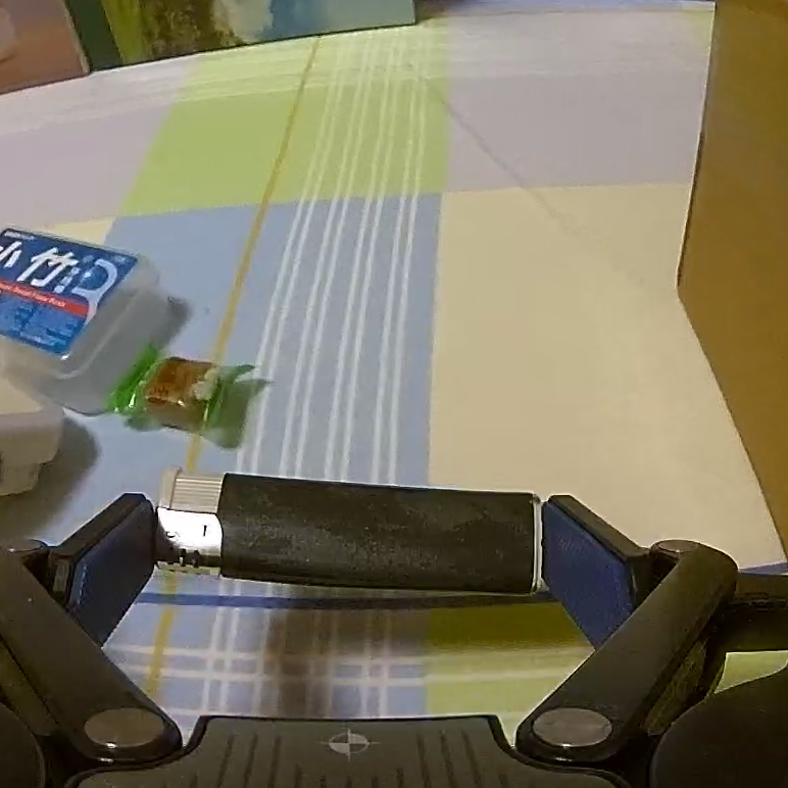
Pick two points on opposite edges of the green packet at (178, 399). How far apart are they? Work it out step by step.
True size ≈ 2.2 cm
Edges: (174, 426), (186, 359)
Size in pixels = √((186 - 174)² + (426 - 359)²) = 68 px
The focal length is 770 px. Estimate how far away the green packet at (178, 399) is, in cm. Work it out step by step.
Depth = focal length × true size / size in pixels = 770 × 2.2 / 68 = 24.9 cm
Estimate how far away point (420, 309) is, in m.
0.268
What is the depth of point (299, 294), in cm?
28.2
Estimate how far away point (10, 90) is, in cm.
43.9
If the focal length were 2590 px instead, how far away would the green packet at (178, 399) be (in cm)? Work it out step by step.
Depth = focal length × true size / size in pixels = 2590 × 2.2 / 68 = 83.8 cm
